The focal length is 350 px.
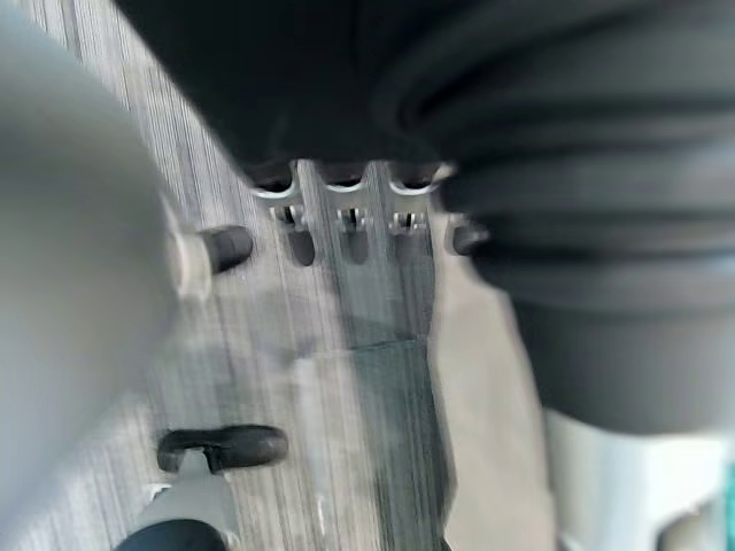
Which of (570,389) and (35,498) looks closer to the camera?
(570,389)

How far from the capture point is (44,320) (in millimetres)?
94

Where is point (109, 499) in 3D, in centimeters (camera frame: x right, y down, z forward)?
(-44.1, 35.2, 57.1)

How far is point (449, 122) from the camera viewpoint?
6.0 centimetres

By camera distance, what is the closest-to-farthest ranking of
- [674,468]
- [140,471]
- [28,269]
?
1. [674,468]
2. [28,269]
3. [140,471]

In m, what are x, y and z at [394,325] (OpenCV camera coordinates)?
(0.032, 0.072, 0.639)

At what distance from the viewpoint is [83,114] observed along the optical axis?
131 millimetres

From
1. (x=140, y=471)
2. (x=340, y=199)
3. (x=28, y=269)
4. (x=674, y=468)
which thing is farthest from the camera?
(x=140, y=471)

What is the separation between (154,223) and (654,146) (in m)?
0.154

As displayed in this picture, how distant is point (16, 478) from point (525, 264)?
0.136 meters

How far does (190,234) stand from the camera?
0.166m

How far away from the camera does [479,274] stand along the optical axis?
0.238ft

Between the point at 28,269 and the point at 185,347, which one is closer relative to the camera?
the point at 28,269

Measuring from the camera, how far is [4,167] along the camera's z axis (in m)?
0.092

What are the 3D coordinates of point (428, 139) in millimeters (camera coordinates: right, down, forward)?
(10, -29, 68)

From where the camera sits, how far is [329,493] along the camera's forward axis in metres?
0.632

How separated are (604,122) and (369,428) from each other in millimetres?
659

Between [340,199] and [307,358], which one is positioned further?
[307,358]

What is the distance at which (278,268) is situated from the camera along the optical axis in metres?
0.605

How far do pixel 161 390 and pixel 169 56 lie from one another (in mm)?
643

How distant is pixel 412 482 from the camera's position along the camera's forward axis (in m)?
0.654

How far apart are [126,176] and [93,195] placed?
21 millimetres

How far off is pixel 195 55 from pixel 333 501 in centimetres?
71.8
